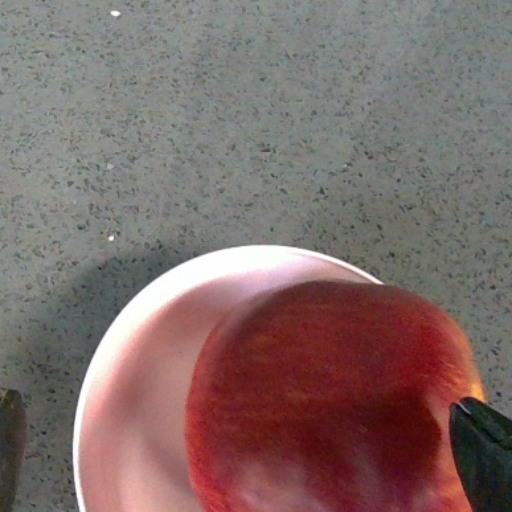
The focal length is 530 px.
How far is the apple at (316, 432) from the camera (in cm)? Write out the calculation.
Physical size ≈ 5.6 cm
Opposite edges: (185, 426), (448, 439)
Size in the image = √((448 − 185)² + (439 − 426)²) = 263 px
Depth = focal length × physical size ÷ size in the image = 530 × 5.6 ÷ 263 = 11.3 cm
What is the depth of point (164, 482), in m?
0.170
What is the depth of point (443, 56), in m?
0.283
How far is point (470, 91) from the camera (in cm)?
27.4
